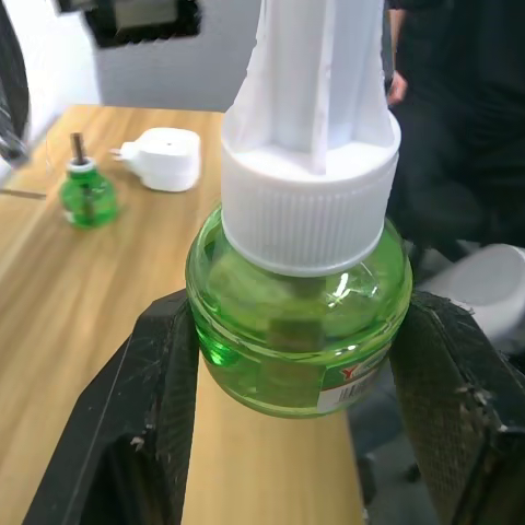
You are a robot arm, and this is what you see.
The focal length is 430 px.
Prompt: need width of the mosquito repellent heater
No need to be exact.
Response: 8 cm

